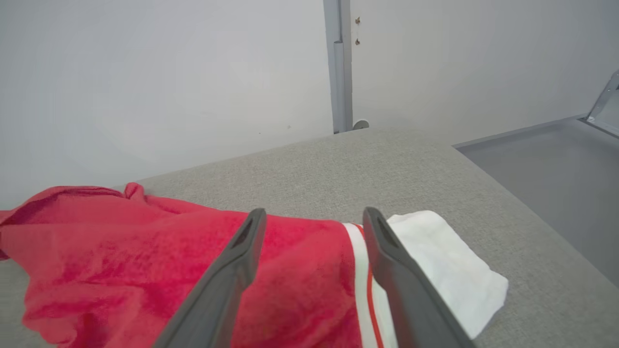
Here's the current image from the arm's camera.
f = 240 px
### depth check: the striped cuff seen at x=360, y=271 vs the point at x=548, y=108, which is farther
Farther: the point at x=548, y=108

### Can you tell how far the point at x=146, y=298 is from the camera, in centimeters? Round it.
Somewhere near 17 centimeters.

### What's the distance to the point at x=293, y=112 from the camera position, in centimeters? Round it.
It's 47 centimeters away.

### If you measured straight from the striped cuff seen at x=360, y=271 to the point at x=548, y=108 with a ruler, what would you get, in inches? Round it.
Roughly 36 inches.

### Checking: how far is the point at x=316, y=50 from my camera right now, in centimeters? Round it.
The depth is 41 centimeters.

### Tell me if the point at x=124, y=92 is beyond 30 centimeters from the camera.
Yes

